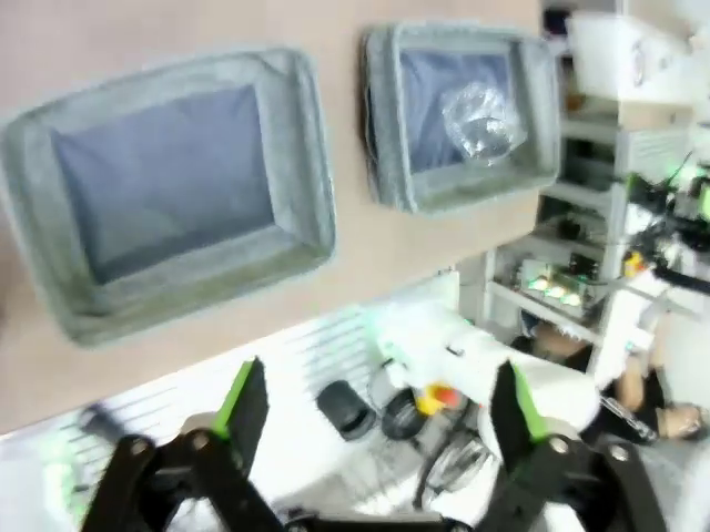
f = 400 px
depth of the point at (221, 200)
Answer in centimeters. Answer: approx. 39.2 centimeters
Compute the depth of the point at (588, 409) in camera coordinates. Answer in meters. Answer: approx. 0.536 meters
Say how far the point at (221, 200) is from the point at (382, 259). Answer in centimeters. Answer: approx. 23.2 centimeters
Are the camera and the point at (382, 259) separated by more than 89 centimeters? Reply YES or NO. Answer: NO
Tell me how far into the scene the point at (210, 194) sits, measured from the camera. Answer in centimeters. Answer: approx. 38.3 centimeters
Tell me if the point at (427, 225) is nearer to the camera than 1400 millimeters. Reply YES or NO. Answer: YES
